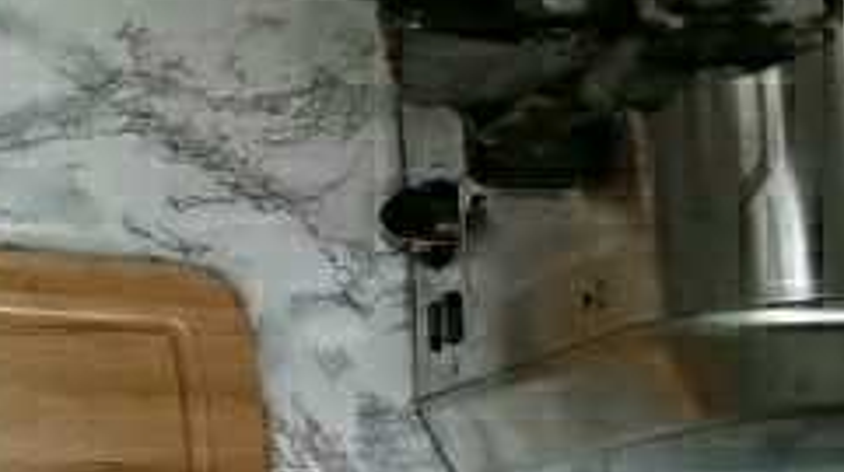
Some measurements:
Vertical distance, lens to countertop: 14.3 inches.
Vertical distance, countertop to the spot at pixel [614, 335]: 5.9 inches.
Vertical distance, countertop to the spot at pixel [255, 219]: 0.0 inches.
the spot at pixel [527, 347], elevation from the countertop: 4.3 inches.
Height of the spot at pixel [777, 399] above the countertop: 6.8 inches.
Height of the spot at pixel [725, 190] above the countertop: 7.0 inches.
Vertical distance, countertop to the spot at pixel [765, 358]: 6.8 inches.
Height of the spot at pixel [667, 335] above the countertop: 6.4 inches.
